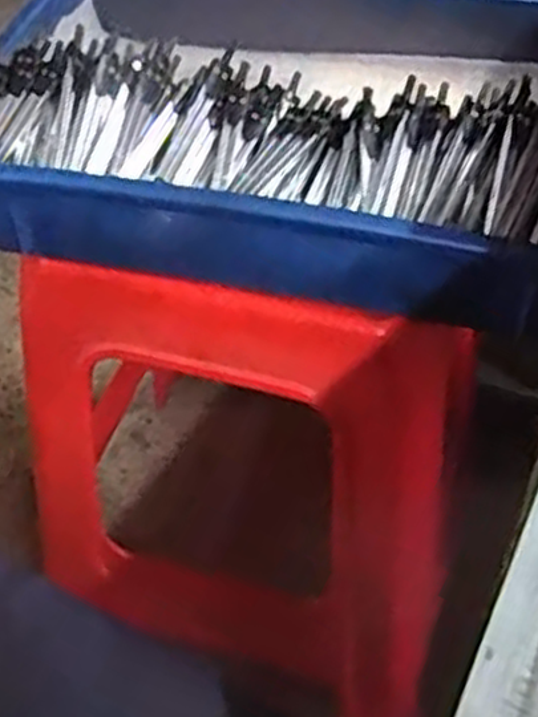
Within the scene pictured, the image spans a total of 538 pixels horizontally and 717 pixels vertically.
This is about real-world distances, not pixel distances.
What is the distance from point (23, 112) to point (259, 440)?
0.58 m

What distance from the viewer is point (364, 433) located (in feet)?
1.96

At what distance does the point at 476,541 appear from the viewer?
96.1cm

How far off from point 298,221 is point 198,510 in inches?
25.13

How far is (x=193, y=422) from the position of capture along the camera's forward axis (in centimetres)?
109.6

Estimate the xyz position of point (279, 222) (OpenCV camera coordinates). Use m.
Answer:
(0.006, -0.073, 0.503)

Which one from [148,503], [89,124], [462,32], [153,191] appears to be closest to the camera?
[153,191]

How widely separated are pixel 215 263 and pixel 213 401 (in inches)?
22.00

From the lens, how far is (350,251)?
505 millimetres

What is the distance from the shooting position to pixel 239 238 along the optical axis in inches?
20.47

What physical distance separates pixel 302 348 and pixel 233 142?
128 mm

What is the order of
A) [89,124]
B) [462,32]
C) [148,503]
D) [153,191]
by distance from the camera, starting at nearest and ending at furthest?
[153,191], [89,124], [462,32], [148,503]

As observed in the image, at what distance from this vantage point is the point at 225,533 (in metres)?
1.07

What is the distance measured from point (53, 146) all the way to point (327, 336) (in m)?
0.20

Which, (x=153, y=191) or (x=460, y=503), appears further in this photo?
(x=460, y=503)

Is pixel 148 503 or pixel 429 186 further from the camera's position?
pixel 148 503

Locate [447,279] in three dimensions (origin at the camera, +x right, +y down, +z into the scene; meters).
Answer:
(0.093, -0.042, 0.497)

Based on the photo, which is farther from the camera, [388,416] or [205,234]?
[388,416]

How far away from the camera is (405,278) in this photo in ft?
1.67

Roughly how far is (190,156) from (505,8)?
0.25 meters

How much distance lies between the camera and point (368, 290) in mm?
527

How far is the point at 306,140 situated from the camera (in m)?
0.55

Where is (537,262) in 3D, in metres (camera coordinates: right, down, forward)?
(0.134, -0.048, 0.472)
